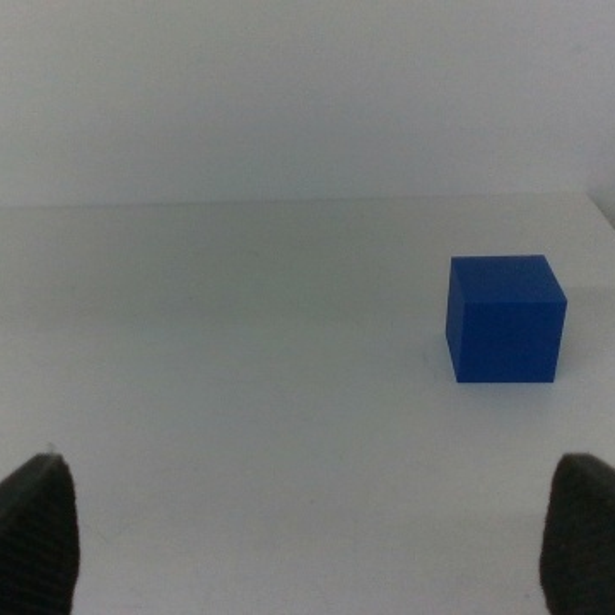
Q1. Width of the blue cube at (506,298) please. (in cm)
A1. about 6.0 centimeters

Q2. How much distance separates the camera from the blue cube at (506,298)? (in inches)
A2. about 15.4 inches

